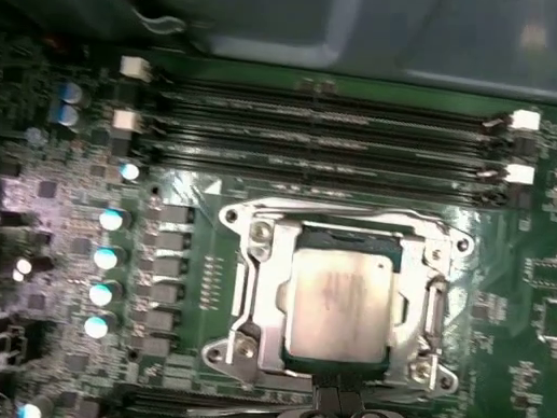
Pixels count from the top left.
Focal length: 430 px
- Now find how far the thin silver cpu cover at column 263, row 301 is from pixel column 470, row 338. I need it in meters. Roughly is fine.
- Approx. 0.09 meters
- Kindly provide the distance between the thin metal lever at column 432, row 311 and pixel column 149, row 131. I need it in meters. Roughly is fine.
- Approx. 0.13 meters
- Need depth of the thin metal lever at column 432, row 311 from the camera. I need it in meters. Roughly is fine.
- Approx. 0.16 meters
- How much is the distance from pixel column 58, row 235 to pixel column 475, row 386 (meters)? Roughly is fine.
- Approx. 0.18 meters
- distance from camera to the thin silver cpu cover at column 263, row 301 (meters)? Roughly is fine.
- Approx. 0.16 meters
